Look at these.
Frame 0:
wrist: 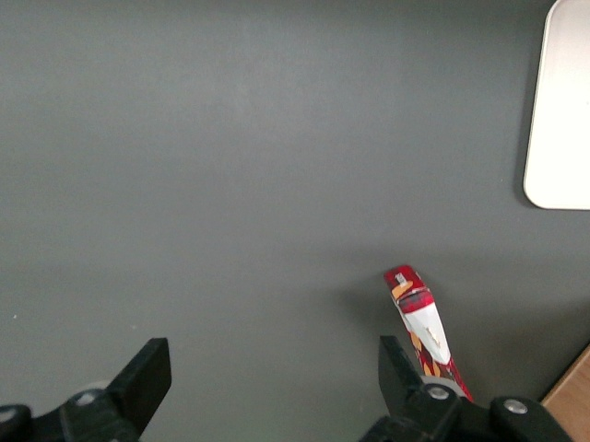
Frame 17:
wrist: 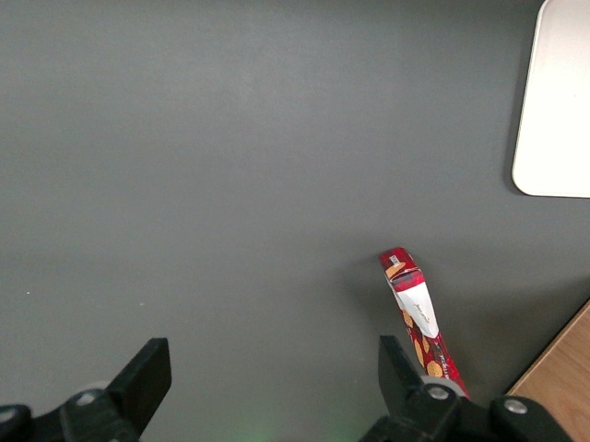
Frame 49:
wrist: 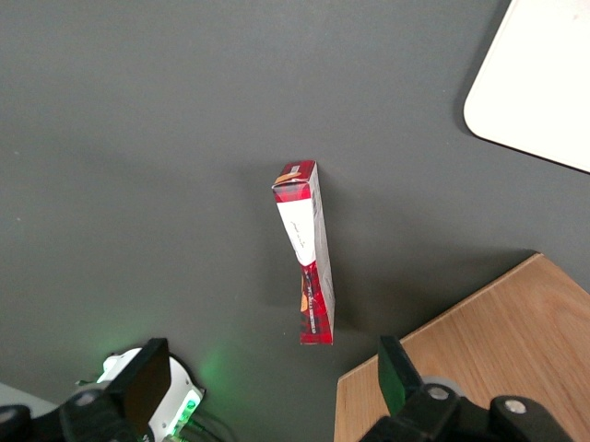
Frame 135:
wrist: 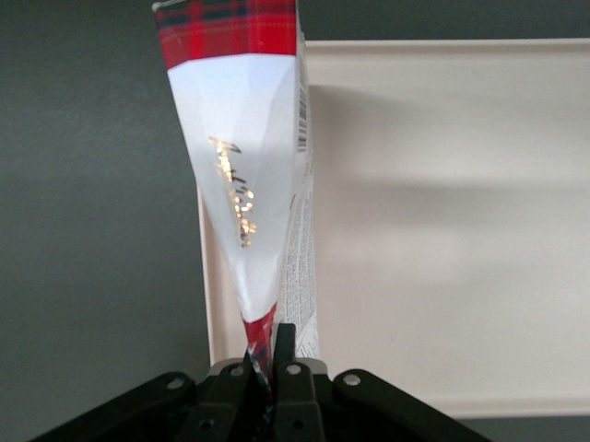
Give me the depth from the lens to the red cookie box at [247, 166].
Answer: 9.1 centimeters
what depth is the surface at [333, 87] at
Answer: 23.0 centimeters
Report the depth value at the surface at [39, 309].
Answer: 26.1 centimeters
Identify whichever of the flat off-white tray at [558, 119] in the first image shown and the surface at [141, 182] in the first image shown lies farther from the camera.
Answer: the surface at [141, 182] in the first image shown
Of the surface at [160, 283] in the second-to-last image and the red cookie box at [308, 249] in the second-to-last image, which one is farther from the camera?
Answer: the surface at [160, 283] in the second-to-last image
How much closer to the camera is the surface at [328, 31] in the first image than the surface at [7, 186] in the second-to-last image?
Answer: 8.6 centimeters
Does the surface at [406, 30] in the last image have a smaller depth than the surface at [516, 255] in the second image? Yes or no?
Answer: yes
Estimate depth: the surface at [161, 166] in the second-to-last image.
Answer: 49.9 centimeters
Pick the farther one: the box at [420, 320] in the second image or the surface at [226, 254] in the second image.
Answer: the surface at [226, 254] in the second image
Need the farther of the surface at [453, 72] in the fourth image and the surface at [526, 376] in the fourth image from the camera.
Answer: the surface at [526, 376] in the fourth image
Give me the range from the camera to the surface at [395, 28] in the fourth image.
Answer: 22.4 centimeters
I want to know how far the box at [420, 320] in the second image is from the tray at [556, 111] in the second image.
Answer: 33.9 centimeters
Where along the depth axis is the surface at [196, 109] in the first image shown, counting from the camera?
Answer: 50.6 centimeters
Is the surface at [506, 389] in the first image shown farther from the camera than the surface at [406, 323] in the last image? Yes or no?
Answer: yes
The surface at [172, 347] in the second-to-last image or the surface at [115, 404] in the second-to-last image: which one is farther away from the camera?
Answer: the surface at [172, 347] in the second-to-last image
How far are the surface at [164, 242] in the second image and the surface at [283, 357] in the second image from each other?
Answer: 28.1 centimeters
